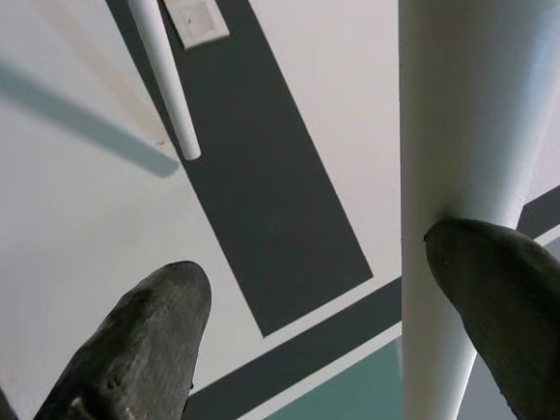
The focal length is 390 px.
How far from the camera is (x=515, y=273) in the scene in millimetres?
70

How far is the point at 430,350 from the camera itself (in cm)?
13.2

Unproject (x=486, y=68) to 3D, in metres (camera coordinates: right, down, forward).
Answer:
(0.041, -0.028, 0.076)

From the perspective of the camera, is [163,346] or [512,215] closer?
[163,346]

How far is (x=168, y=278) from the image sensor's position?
8.3 cm

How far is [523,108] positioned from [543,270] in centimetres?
3.5

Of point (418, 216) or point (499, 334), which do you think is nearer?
point (499, 334)

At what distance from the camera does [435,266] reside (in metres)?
0.094

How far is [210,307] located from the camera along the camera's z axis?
0.340ft

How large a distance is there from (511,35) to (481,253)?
1.65 inches

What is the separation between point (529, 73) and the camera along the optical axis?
76 millimetres

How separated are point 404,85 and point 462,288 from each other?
0.048 meters

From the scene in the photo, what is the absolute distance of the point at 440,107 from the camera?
3.35 inches

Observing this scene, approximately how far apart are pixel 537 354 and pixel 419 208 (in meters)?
0.047

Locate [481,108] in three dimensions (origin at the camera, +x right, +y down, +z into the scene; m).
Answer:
(0.042, -0.021, 0.081)

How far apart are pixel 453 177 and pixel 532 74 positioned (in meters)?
0.027

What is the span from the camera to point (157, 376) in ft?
0.224

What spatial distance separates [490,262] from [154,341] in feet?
0.213

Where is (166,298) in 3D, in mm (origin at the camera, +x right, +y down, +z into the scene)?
(-22, 17, 75)

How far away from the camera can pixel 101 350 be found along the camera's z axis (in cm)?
6.2
